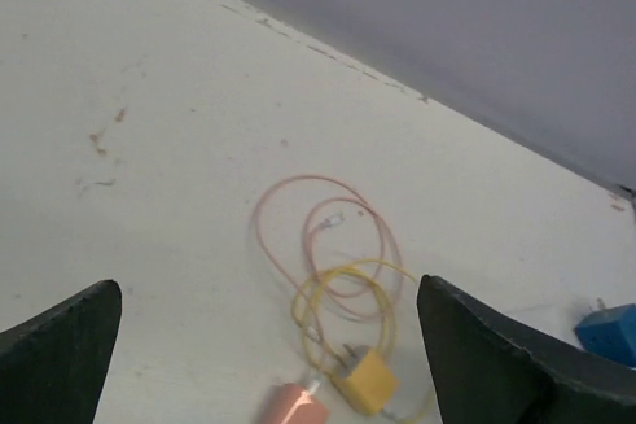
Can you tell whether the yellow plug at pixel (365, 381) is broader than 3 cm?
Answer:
Yes
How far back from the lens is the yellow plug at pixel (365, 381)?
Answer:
426 mm
